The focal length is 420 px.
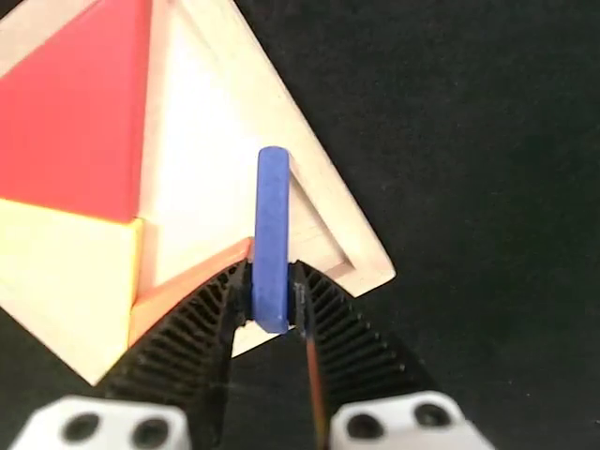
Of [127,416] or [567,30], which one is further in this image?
[567,30]

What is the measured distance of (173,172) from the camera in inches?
5.34

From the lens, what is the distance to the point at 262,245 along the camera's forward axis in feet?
0.414

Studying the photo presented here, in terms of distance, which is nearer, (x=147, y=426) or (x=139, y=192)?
(x=147, y=426)

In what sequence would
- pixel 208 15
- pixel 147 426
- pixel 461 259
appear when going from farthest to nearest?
pixel 461 259 > pixel 208 15 > pixel 147 426

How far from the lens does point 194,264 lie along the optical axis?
0.150 meters

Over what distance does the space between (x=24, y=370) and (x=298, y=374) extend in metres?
0.107

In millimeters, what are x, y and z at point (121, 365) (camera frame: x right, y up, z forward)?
(-36, -30, 88)

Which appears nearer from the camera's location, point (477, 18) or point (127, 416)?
point (127, 416)

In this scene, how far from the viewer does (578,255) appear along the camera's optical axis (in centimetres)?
15.5

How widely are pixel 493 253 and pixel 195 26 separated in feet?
0.405

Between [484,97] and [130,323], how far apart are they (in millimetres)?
142

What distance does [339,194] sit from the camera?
13.9 centimetres

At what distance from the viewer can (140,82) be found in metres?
0.122

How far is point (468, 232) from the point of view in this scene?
0.150 metres

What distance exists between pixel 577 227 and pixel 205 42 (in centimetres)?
13.8

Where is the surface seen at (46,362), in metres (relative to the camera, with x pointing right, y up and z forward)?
(-0.095, -0.055, 0.164)

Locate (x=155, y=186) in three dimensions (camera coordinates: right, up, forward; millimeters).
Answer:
(-45, 10, 137)

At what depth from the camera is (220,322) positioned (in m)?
0.101

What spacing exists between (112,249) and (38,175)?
3.1 centimetres

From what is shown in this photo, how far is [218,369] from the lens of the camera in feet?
0.295

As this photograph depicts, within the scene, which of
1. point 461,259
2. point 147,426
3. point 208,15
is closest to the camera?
point 147,426
